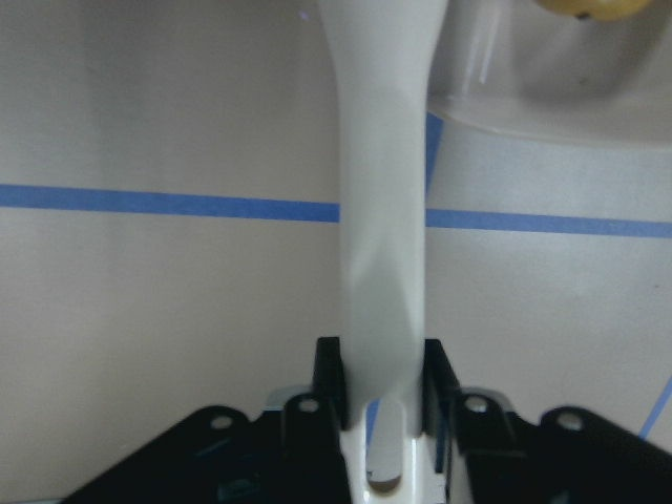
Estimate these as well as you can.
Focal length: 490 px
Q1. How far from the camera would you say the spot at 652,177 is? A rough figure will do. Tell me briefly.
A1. Approximately 0.24 m.

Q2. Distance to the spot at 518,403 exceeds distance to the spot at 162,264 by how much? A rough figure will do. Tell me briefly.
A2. Around 0.07 m, I think.

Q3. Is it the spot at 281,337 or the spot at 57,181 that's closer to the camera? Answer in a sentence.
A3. The spot at 57,181 is closest.

